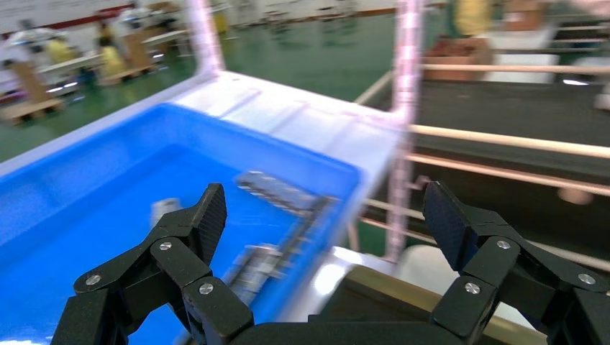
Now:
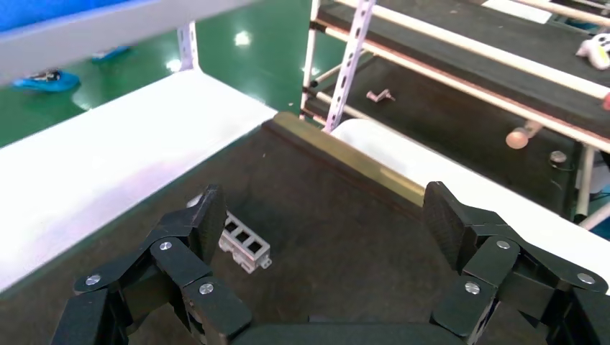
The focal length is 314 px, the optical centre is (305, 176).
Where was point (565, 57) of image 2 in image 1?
[587, 113]
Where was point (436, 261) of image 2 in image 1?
out of view
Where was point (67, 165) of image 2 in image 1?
out of view
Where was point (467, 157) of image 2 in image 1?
[528, 225]
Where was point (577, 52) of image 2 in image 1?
[596, 105]
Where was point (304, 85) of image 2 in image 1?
hidden
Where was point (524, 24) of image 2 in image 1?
[531, 89]
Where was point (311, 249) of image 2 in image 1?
out of view
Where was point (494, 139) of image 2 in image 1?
[547, 197]
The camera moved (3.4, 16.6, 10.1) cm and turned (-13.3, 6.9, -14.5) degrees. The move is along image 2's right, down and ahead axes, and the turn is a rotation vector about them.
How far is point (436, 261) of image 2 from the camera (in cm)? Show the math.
Match in image 1: out of view, so can't triangulate
Depth ≈ 41.6 cm
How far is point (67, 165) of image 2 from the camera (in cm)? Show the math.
Match in image 1: out of view, so can't triangulate
Depth ≈ 57.9 cm
